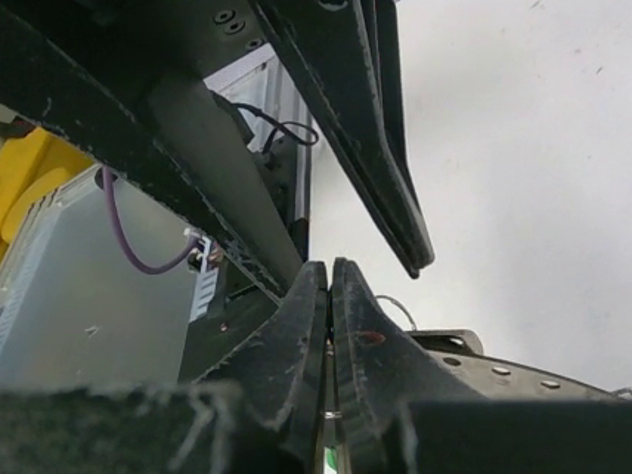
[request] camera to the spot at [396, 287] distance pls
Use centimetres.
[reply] Roughly 46.9 centimetres from the viewpoint.
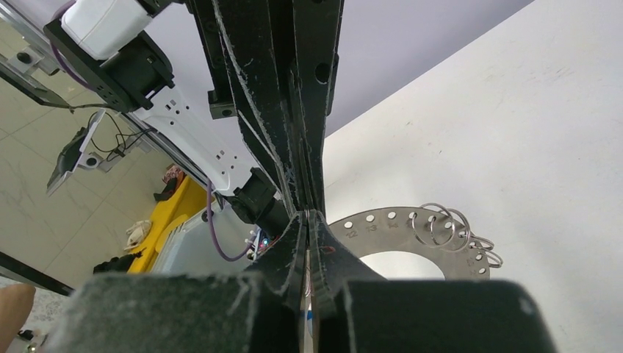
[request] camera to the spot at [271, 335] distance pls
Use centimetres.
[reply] Roughly 4.3 centimetres from the viewpoint.
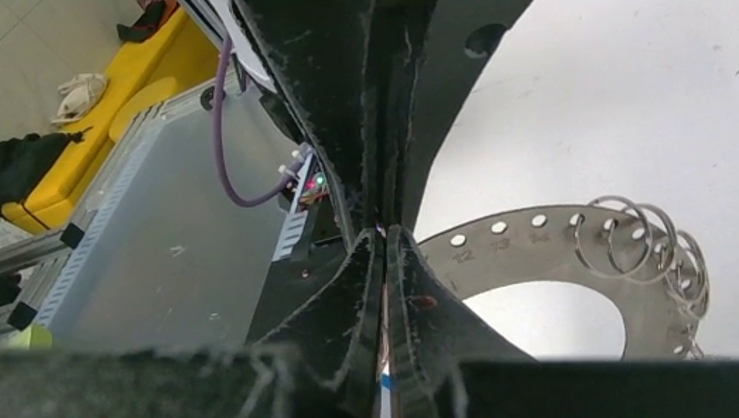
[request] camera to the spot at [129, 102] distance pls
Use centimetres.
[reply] Roughly 258.3 centimetres from the viewpoint.
